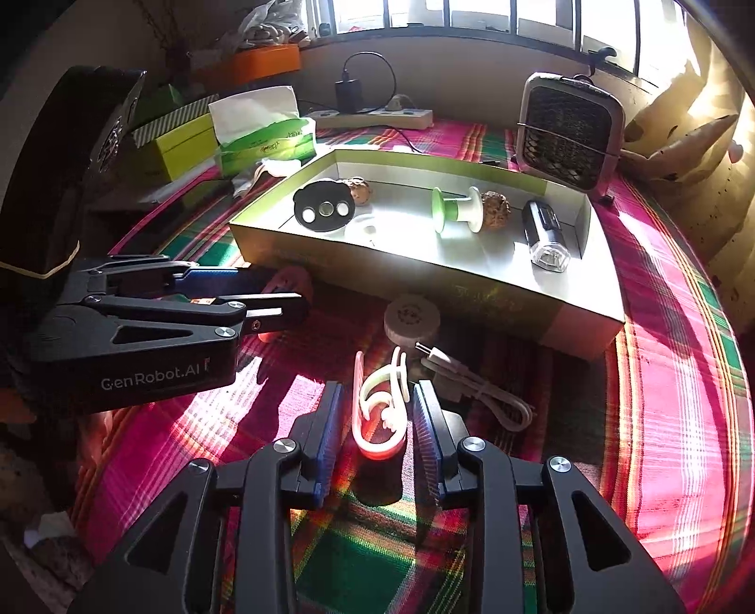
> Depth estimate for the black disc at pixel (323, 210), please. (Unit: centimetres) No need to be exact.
20 centimetres
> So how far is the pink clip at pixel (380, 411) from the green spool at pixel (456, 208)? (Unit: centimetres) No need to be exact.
14 centimetres
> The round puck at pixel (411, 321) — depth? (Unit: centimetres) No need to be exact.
13 centimetres
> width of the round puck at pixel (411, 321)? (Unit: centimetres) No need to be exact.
3 centimetres
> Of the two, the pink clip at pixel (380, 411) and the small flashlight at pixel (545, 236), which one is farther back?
the small flashlight
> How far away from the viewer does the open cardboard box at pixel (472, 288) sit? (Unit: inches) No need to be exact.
5 inches
